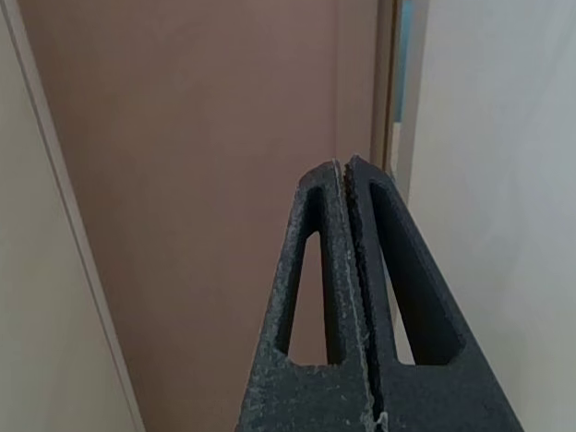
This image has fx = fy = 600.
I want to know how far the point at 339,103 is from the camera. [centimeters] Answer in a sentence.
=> The distance between the lens and the point at 339,103 is 57.6 cm.
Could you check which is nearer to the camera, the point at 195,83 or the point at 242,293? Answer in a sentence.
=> For the point at 195,83 versus the point at 242,293, closer to the camera is the point at 195,83.
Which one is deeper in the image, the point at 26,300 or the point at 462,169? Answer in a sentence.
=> Measured from the camera, the farther of the point at 462,169 and the point at 26,300 is the point at 462,169.
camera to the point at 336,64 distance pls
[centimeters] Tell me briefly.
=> The point at 336,64 is at a depth of 55.5 cm.
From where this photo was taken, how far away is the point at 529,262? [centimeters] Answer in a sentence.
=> Along the camera's viewing axis, the point at 529,262 is 57.7 cm out.
